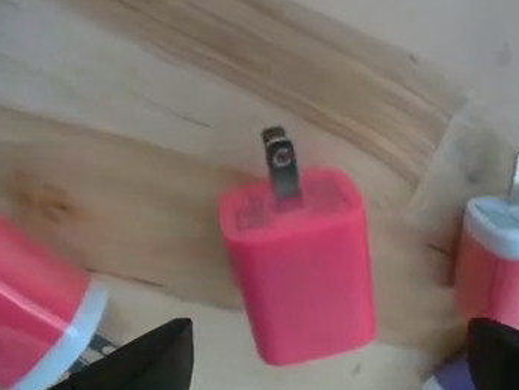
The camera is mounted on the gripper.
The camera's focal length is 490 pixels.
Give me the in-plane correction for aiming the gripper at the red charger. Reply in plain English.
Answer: Roughly 0.008m to the left and 0.014m up.
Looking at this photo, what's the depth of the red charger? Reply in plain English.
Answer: Around 0.109m.
